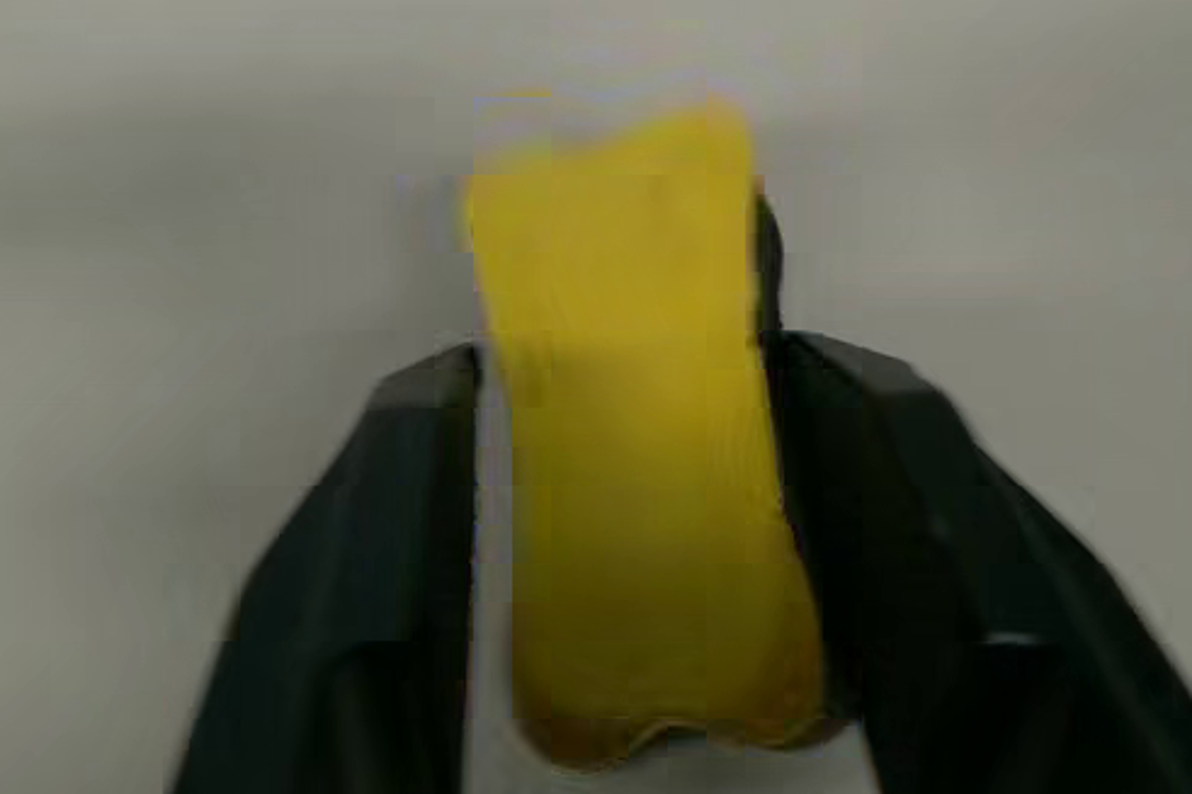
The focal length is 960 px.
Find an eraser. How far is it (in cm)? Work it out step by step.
Location: (639, 413)
Edges: (593, 142), (682, 733)
Apparent span = sqrt((682 - 593)**2 + (733 - 142)**2) = 598 px
Actual span ~ 5.6 cm
Depth = focal length * actual span / apparent span = 960 * 5.6 / 598 = 9.0 cm
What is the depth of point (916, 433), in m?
0.074
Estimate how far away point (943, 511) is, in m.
0.068
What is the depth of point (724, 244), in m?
0.095
